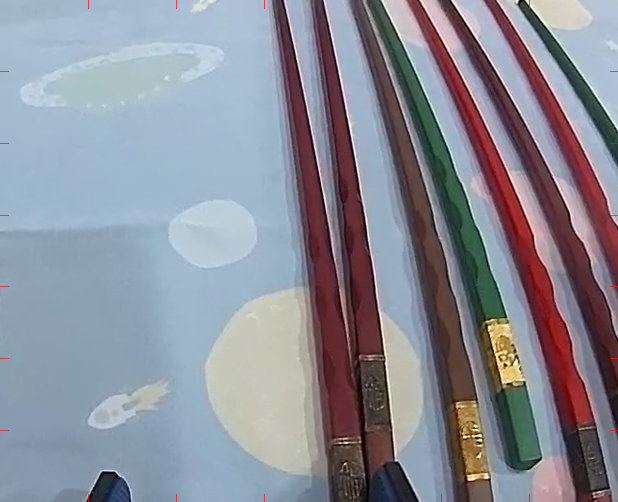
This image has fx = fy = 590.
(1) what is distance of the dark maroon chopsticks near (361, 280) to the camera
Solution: 16.1 centimeters
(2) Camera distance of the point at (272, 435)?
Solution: 13.5 centimeters
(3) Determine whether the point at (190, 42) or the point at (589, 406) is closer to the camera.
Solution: the point at (589, 406)
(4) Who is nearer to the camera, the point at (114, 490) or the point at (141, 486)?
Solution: the point at (114, 490)
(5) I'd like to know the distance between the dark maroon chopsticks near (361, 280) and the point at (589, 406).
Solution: 7.2 centimeters
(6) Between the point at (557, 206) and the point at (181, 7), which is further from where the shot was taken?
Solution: the point at (181, 7)
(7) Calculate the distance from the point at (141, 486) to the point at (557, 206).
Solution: 15.3 centimeters
